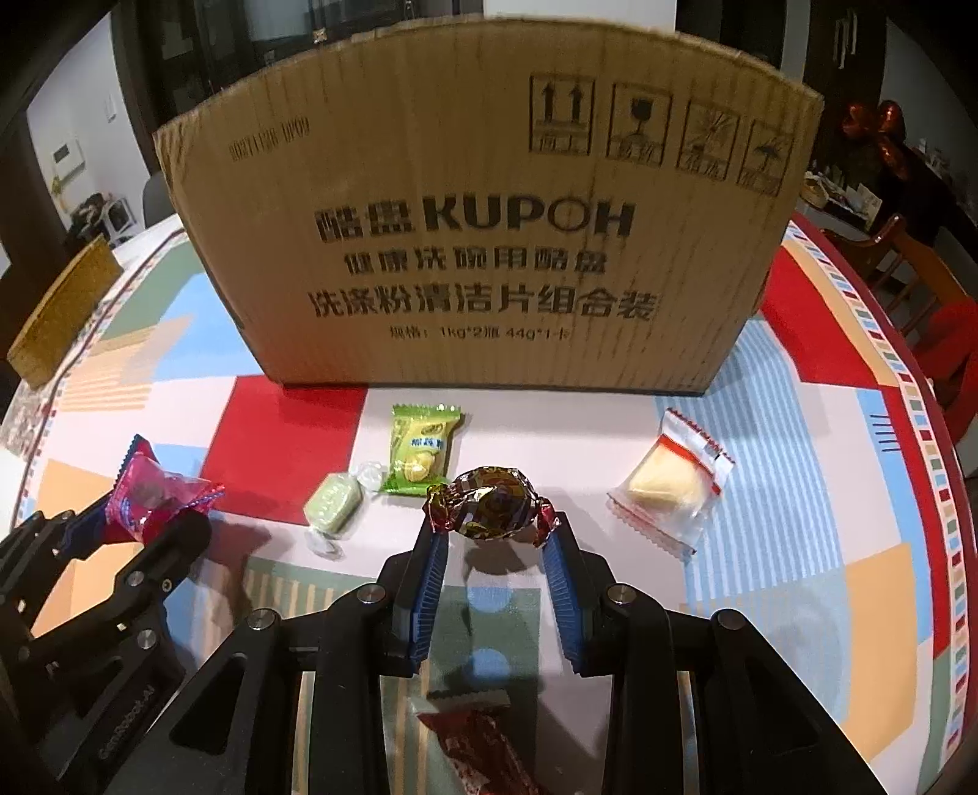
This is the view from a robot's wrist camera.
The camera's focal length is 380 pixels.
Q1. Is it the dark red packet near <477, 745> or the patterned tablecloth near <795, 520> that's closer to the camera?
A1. That's the dark red packet.

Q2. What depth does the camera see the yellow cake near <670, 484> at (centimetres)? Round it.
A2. Estimated at 14 centimetres.

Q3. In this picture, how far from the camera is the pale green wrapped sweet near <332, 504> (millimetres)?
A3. Depth: 143 millimetres.

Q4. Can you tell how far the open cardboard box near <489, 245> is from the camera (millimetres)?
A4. Around 112 millimetres.

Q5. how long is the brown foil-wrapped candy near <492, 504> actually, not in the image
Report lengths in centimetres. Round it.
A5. It's 4 centimetres long.

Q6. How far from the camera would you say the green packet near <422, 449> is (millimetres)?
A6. About 151 millimetres.

